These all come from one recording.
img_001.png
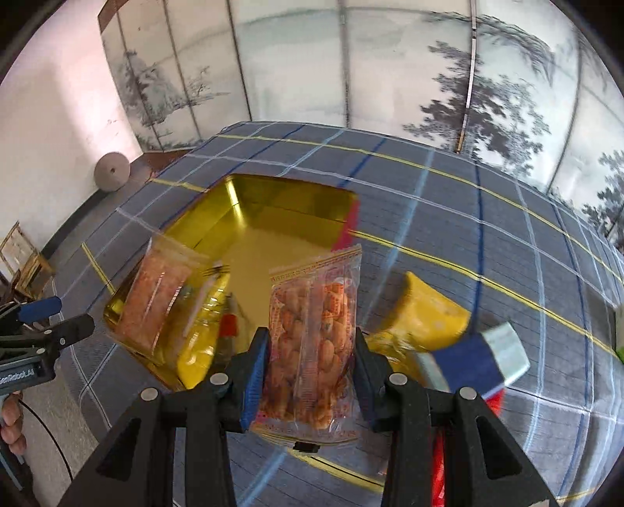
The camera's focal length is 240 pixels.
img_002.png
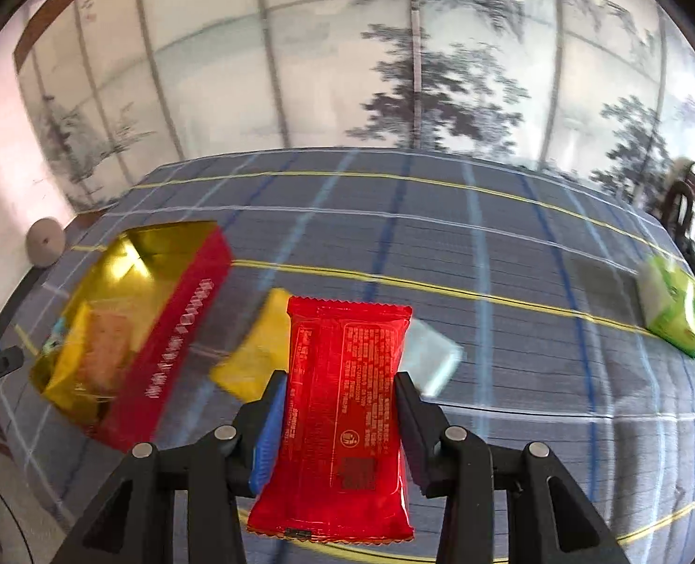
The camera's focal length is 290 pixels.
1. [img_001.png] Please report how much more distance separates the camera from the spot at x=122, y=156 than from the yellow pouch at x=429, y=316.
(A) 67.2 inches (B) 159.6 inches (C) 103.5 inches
A
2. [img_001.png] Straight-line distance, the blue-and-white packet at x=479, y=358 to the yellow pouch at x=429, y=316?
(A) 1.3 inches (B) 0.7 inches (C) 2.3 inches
C
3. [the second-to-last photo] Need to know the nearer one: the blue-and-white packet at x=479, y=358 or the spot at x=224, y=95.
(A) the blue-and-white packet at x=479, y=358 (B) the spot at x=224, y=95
A
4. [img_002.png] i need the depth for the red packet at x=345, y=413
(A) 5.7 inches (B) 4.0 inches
B
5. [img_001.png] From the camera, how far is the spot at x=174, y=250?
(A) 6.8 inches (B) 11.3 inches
A
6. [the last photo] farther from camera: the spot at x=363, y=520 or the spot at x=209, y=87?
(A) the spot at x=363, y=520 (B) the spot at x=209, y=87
B
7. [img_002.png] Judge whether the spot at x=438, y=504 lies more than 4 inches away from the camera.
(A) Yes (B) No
A
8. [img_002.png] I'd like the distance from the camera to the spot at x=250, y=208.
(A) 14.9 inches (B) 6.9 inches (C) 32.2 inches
A
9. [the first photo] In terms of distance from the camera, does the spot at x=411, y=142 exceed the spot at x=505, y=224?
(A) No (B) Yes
B
